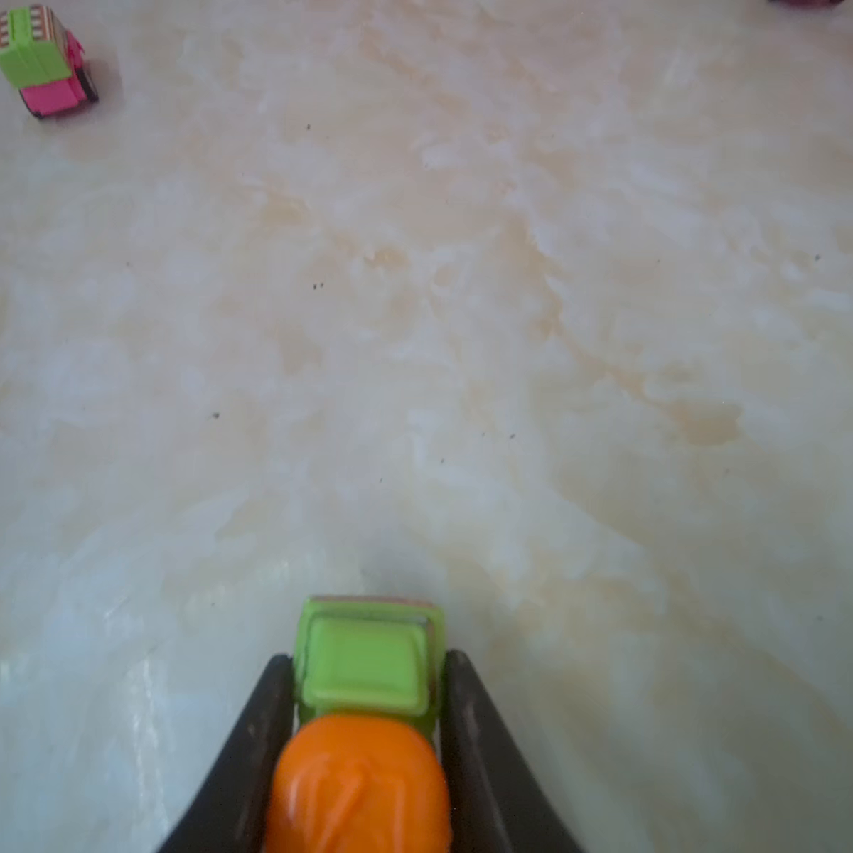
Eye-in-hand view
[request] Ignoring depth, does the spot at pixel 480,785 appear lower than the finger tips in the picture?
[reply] Yes.
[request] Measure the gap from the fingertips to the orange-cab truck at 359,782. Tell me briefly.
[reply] Looks like 3.2 centimeters.
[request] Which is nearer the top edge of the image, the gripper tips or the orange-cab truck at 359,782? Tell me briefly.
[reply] The gripper tips are closer to the top edge than the orange-cab truck at 359,782.
